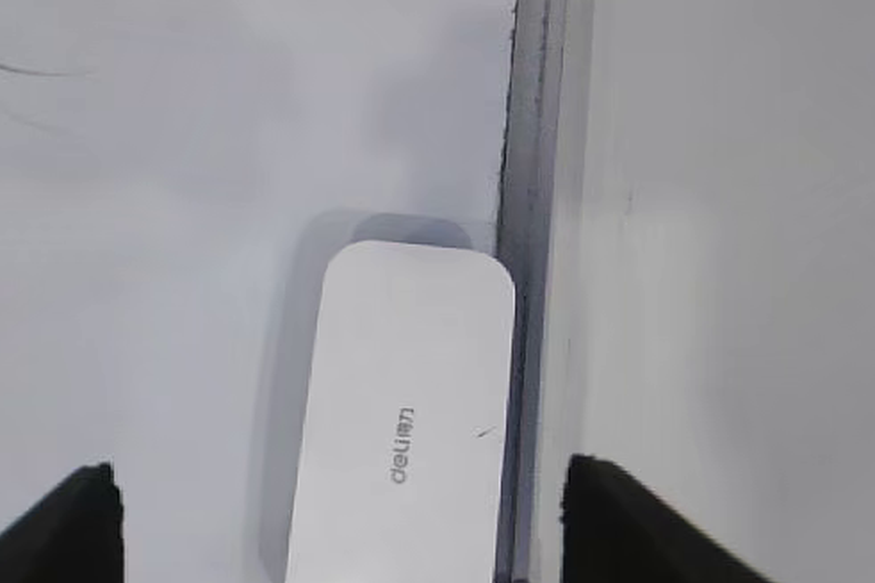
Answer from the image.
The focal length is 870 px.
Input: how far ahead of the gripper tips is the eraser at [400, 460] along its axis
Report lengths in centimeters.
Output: 12.2
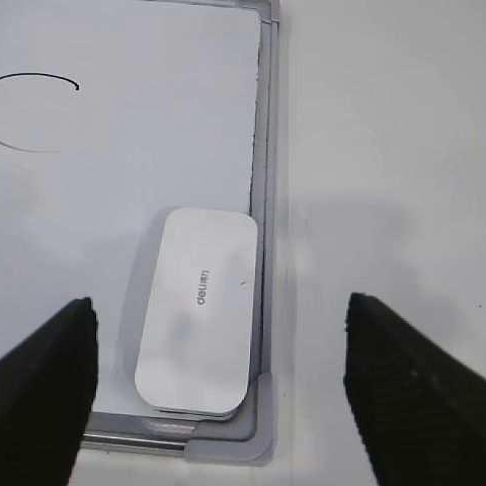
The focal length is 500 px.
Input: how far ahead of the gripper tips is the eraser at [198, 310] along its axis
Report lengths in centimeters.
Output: 13.9
